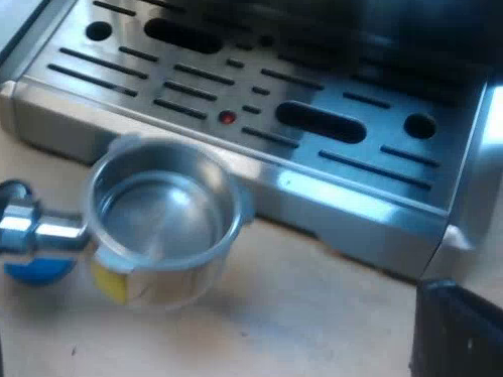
Does the steel espresso machine @ (339, 74) need to be pushed right or left to be horizontally centred in the photo? Answer: left
Relative to the slotted drip tray @ (375, 116), how far left/right, up/down and forward/back is the steel espresso machine @ (339, 74), using the camera's directions? [centimeters] Answer: 1.8 cm to the left, 3.0 cm up, 1.8 cm forward
